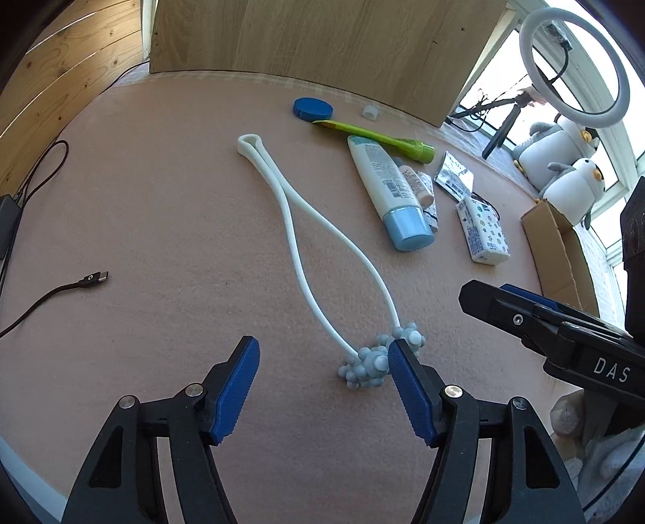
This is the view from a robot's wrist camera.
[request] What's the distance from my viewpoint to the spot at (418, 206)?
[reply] 204 mm.
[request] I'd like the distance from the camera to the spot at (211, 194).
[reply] 184 mm.
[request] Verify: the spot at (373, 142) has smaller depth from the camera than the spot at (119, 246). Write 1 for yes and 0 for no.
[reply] 0
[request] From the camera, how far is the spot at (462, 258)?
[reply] 235 mm.
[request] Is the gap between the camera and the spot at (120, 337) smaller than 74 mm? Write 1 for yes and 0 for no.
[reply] 0
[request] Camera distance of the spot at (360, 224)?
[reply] 212 mm.
